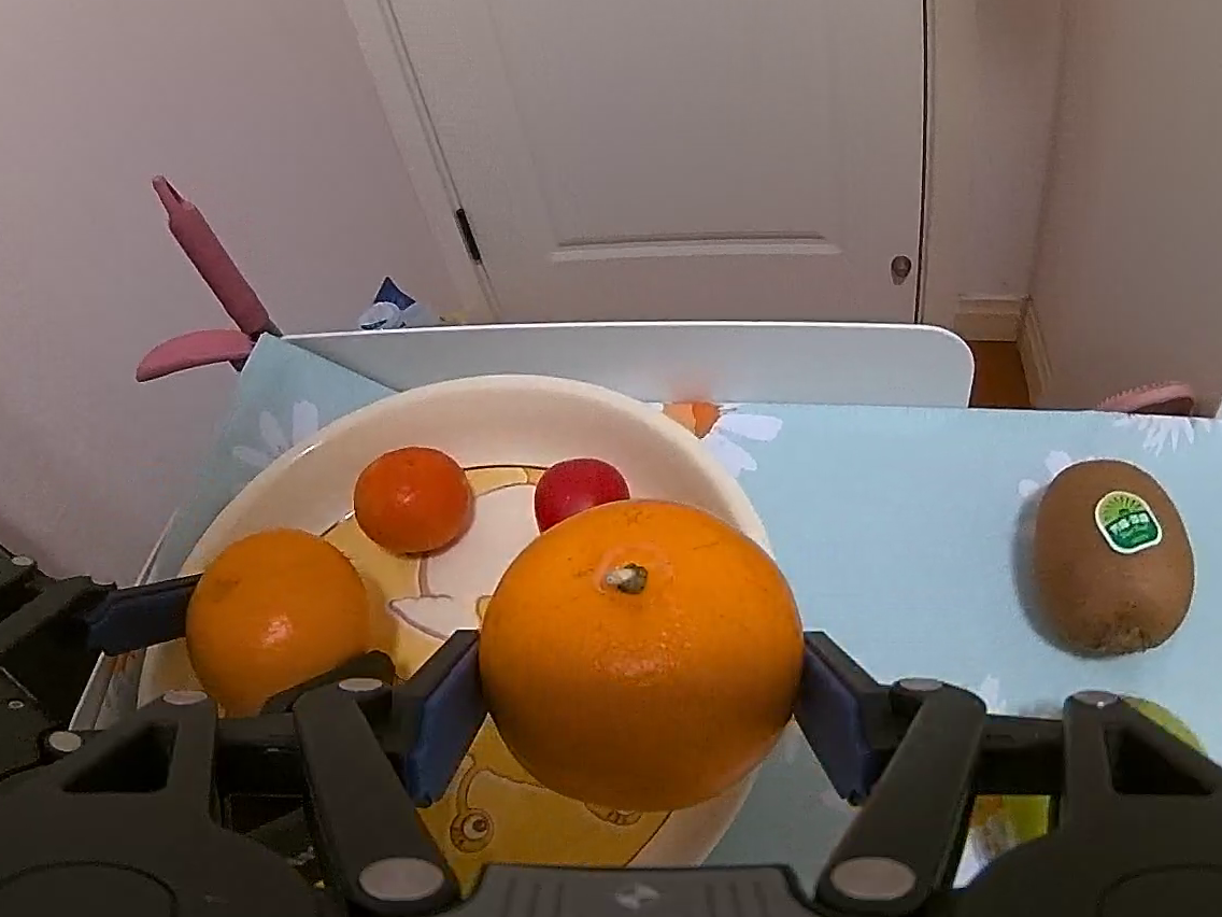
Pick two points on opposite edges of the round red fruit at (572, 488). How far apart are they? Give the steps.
Physical size: about 2.8 cm
Endpoints: (535, 503), (618, 471)
Apparent size = sqrt((618 - 535)^2 + (503 - 471)^2) = 89 px
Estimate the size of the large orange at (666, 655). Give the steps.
Physical size: about 5.1 cm
Endpoints: (480, 655), (801, 655)
Apparent size = 801 - 480 = 321 px
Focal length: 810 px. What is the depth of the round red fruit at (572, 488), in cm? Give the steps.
Distance from the camera = focal length * physical size / apparent size = 810 * 2.8 / 89 = 25.5 cm
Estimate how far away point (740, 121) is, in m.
1.11
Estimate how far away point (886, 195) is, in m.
1.16
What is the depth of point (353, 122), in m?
1.09
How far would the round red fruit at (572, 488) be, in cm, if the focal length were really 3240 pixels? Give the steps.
Distance from the camera = focal length * physical size / apparent size = 3240 * 2.8 / 89 = 101.9 cm
